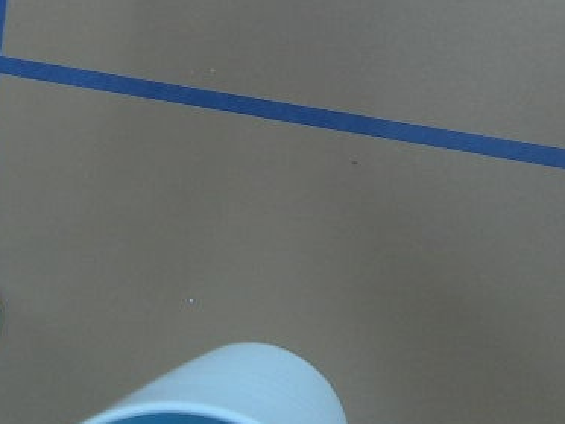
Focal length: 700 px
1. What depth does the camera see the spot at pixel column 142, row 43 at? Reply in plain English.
Roughly 392 mm from the viewpoint.
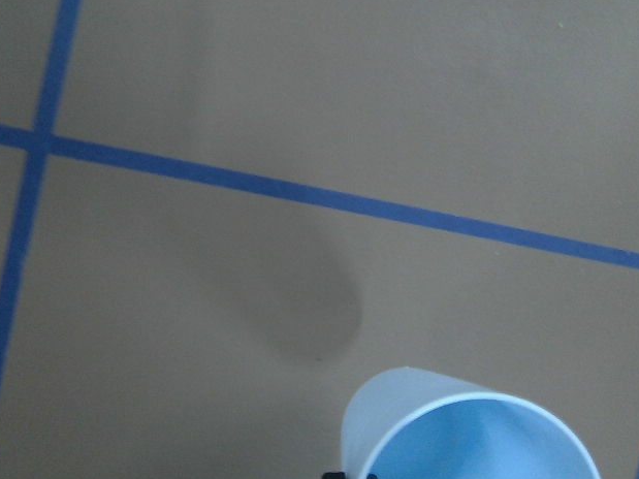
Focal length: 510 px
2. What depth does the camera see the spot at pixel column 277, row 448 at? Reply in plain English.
Roughly 281 mm from the viewpoint.
